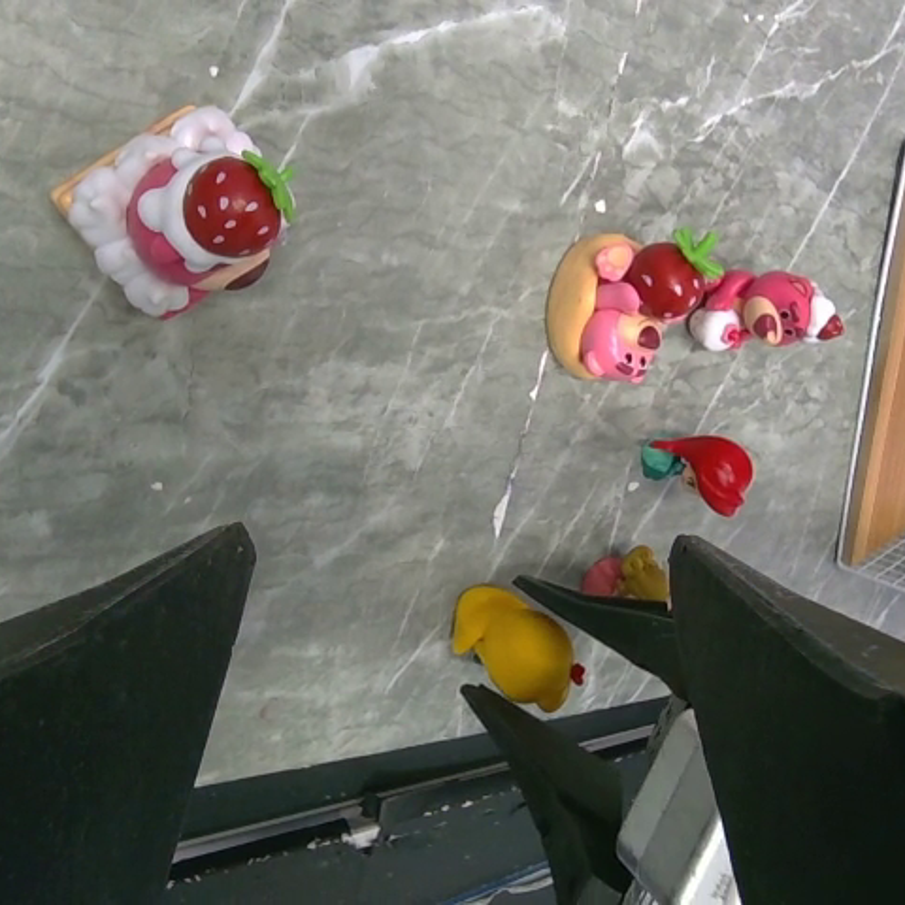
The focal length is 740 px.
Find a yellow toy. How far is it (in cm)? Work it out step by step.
Location: (523, 649)
Opposite edges: (461, 599), (568, 691)
Size in pixels = sqrt((568 - 461)^2 + (691 - 599)^2) = 141 px
True size: about 6.0 cm
Depth = focal length * true size / size in pixels = 740 * 6.0 / 141 = 31.5 cm
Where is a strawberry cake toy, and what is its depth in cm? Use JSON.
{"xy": [183, 212], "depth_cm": 16.1}
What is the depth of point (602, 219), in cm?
31.9
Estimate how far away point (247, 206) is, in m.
0.158
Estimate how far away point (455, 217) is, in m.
0.274
